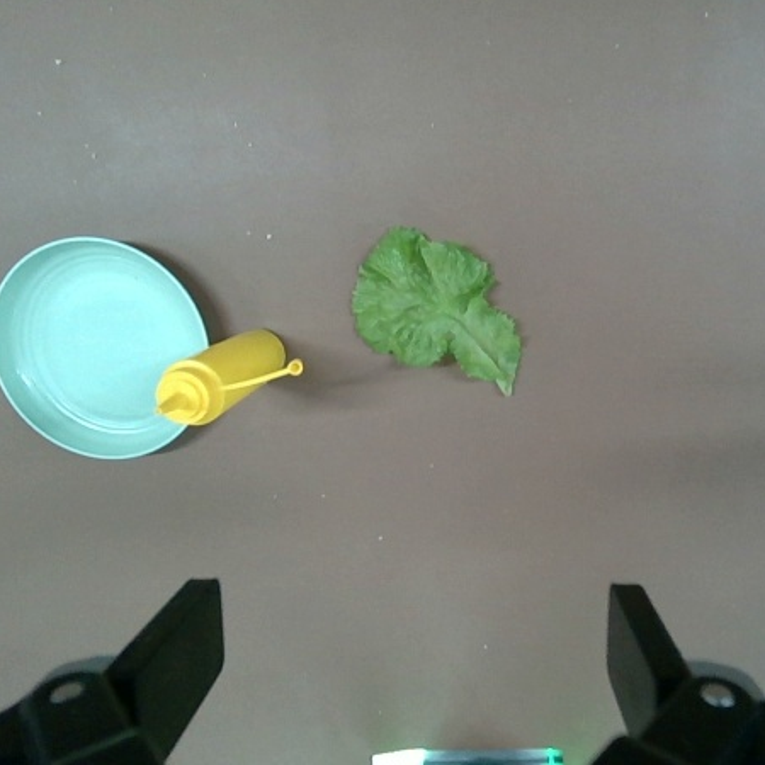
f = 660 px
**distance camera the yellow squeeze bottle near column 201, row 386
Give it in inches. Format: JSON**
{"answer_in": 17}

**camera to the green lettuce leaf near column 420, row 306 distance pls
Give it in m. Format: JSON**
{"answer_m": 0.56}

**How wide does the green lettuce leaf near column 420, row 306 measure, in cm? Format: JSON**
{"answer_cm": 14}

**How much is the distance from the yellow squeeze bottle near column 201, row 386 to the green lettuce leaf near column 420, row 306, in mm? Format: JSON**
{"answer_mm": 196}

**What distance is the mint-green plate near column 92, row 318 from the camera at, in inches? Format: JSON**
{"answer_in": 23}

